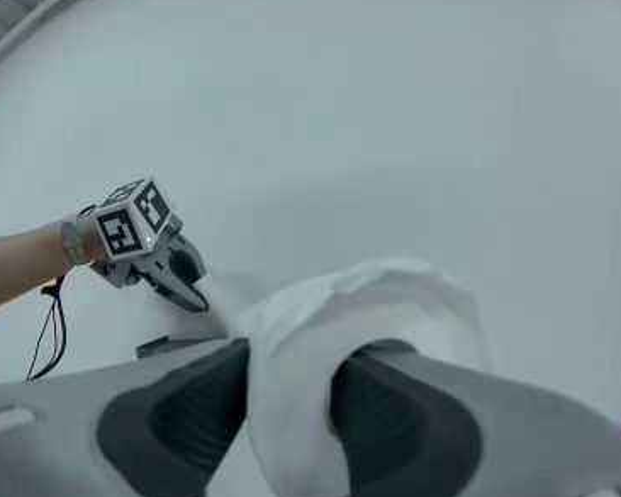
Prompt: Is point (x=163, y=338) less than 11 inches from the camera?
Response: no

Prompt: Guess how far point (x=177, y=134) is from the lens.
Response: 18.3 inches

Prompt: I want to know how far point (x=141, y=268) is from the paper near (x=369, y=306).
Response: 11.6 inches

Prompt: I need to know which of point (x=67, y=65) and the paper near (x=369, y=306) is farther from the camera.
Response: point (x=67, y=65)

